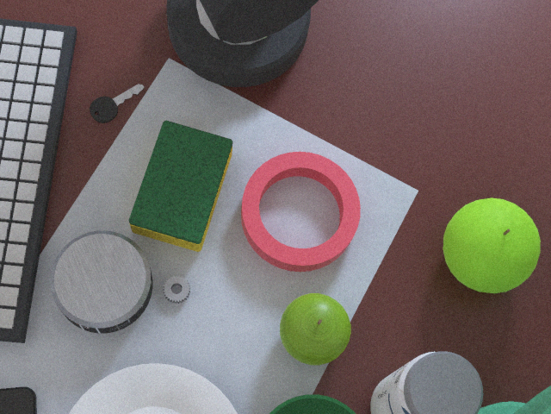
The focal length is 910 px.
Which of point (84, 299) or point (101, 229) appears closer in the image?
point (84, 299)

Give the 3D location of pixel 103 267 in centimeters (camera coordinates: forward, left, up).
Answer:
(77.2, 14.6, -5.2)

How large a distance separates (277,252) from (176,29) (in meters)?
0.230

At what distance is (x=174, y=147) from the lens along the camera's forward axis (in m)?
0.811

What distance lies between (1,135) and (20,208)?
0.235ft

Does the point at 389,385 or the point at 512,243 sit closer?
the point at 389,385

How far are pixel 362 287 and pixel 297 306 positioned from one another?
0.275 ft

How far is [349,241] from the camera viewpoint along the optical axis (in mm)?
806

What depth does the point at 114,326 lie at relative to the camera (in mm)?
765

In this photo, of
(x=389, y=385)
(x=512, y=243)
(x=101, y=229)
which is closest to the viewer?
(x=389, y=385)

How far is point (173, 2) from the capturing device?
0.853 metres

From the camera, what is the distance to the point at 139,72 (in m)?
0.868

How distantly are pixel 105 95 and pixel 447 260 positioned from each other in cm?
35.2

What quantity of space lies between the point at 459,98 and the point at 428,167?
3.14 inches

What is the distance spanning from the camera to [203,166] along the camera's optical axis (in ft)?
2.649

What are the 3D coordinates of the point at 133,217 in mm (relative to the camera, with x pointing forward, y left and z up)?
(789, 123, -9)

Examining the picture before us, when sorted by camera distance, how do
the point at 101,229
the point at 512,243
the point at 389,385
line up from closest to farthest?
the point at 389,385 < the point at 512,243 < the point at 101,229

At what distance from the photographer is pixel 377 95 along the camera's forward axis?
0.878 m

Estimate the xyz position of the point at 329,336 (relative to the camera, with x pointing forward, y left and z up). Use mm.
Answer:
(749, -44, -107)

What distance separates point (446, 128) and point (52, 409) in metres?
0.443

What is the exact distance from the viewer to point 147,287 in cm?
77.2

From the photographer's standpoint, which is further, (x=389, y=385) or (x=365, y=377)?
(x=365, y=377)

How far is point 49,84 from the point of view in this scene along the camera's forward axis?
840 mm
